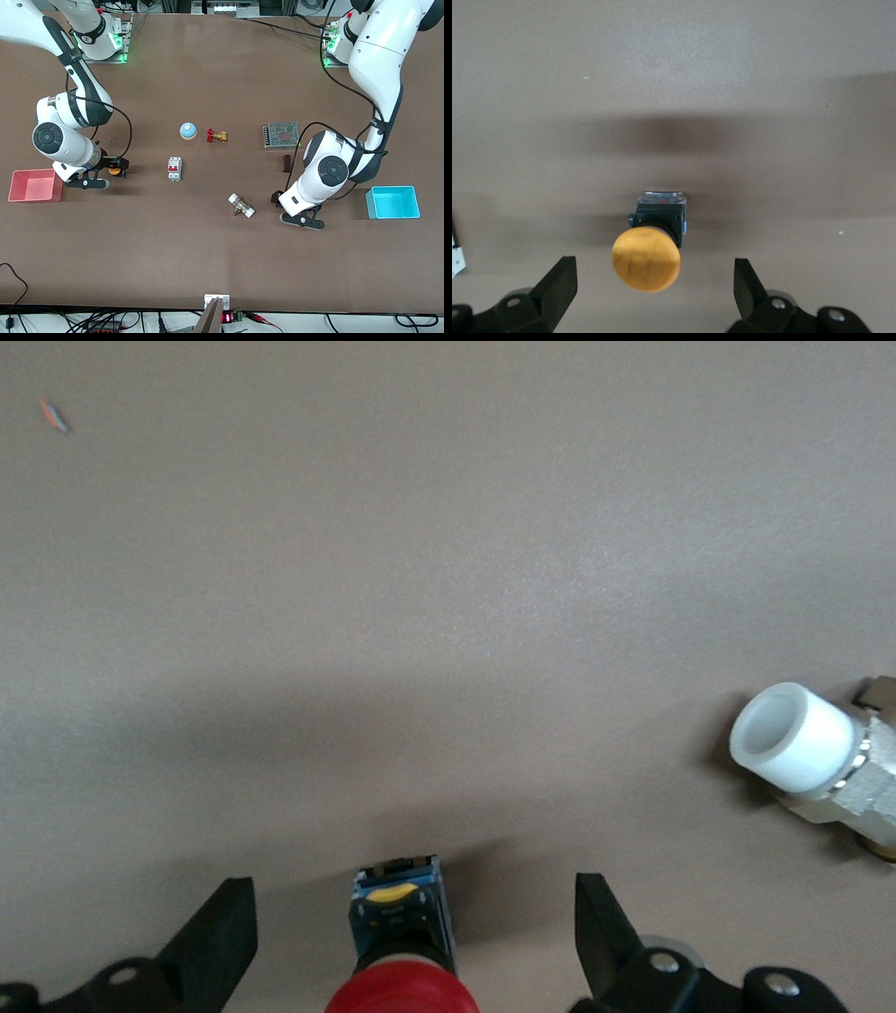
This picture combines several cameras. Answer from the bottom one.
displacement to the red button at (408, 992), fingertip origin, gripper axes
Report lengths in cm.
left by 0.0; down by 1.1; back by 3.3
